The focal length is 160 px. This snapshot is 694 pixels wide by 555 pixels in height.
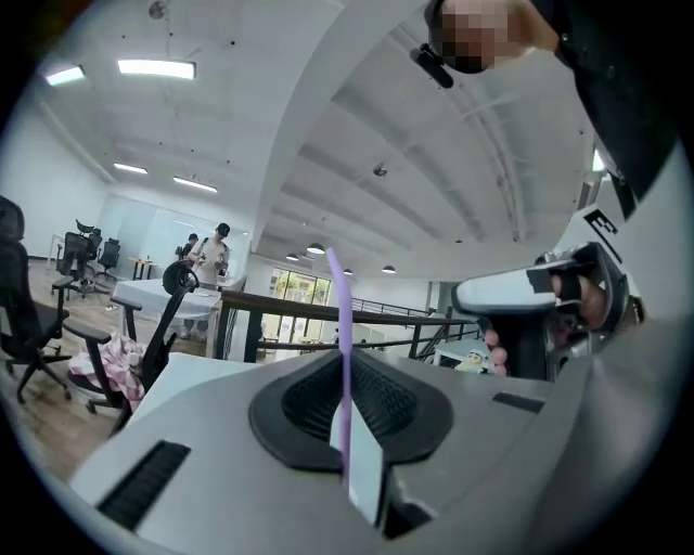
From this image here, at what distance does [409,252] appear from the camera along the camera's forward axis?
6516 mm

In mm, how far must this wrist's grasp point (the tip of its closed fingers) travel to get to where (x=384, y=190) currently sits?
4121

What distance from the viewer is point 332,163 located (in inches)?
117.18

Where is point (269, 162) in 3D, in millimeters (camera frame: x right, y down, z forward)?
(-698, -1018, 1249)

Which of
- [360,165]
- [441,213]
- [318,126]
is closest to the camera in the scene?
[318,126]

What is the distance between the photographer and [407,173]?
2898 millimetres

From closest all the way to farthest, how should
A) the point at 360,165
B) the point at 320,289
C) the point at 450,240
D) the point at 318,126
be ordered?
the point at 318,126
the point at 360,165
the point at 450,240
the point at 320,289

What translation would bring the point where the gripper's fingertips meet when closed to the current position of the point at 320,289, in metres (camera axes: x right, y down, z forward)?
(-1.118, 0.705, 6.984)

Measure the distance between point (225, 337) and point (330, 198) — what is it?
435.8 centimetres

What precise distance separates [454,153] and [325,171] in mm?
2553

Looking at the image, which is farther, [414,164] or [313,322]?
[313,322]

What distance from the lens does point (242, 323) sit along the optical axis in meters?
2.84

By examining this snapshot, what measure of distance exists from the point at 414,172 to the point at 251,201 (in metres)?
4.59

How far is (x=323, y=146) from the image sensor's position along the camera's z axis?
2571mm

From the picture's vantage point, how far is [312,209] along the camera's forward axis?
187.50 inches

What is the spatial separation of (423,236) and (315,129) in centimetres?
477.6

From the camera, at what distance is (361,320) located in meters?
1.04

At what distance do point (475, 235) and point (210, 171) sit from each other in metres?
7.77

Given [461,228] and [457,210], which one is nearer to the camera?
[457,210]

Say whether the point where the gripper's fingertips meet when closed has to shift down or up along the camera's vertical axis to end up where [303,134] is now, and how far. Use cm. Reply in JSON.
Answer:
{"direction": "up", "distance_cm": 105.6}

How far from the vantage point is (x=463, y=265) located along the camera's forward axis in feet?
15.67

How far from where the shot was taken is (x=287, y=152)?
1.14 meters

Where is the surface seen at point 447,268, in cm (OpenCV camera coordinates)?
(358.7, -15.8, 521.9)

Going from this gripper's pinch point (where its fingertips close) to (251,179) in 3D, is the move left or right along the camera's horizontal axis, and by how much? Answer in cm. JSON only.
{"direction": "left", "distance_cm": 252.1}

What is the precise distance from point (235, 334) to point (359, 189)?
3.91 meters

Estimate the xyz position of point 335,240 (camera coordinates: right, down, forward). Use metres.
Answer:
(-0.409, -1.336, 6.556)

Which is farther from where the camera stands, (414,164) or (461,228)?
(461,228)
